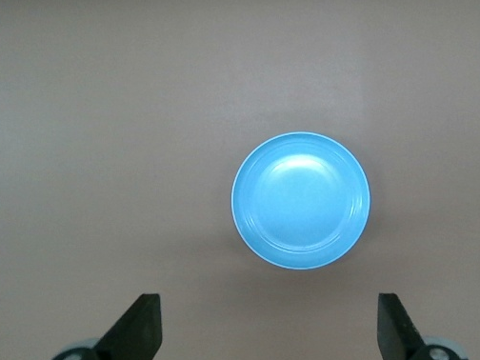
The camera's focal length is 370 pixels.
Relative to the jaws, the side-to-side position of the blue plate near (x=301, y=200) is 0.8 inches right.
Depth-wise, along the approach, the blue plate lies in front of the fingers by 14.8 inches.
